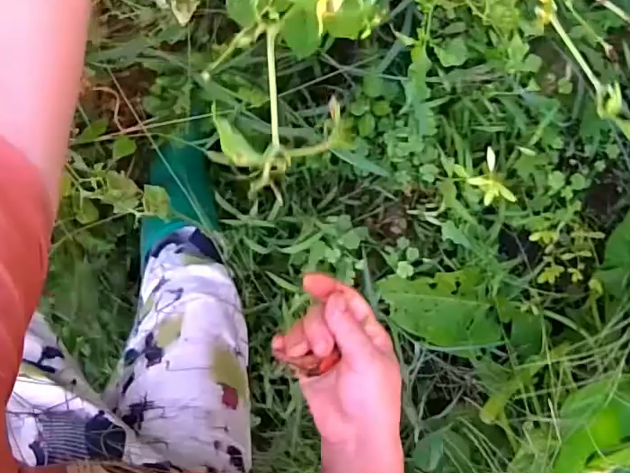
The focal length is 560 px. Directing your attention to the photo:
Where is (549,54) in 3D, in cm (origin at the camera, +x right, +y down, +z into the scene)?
(32.6, -22.5, 67.4)

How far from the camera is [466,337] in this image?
0.675 m

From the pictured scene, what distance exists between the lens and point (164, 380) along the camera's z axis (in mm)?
581

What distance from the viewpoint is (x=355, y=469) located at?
1.253 feet

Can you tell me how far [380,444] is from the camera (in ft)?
1.245

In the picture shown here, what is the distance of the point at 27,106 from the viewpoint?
0.827ft

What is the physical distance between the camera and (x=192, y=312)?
61.7 centimetres

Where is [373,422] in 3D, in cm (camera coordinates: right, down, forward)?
(4.5, 13.3, 37.9)

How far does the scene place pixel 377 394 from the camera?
379 millimetres

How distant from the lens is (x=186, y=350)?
59.7cm

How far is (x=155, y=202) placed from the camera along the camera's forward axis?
56.1 centimetres

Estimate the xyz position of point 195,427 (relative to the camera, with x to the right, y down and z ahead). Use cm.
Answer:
(-11.5, 20.3, 54.6)
